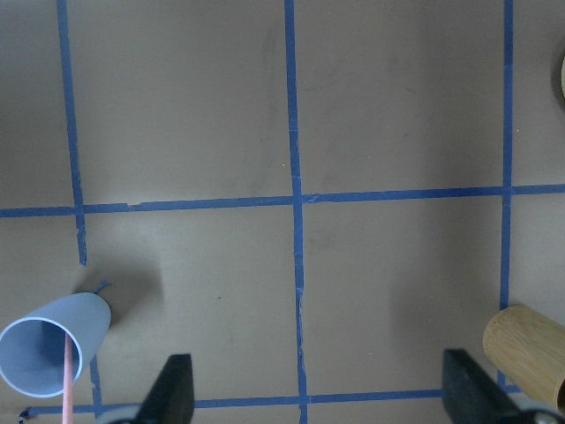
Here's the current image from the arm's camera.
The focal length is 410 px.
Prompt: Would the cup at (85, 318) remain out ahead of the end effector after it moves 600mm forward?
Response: nope

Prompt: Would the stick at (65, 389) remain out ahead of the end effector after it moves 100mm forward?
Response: yep

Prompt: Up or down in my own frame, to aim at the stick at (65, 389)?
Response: down

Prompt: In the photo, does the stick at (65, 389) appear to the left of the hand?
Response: yep

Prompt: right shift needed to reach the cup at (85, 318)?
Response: nope

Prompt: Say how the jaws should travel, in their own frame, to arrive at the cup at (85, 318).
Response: 212mm left, 76mm down, 242mm forward

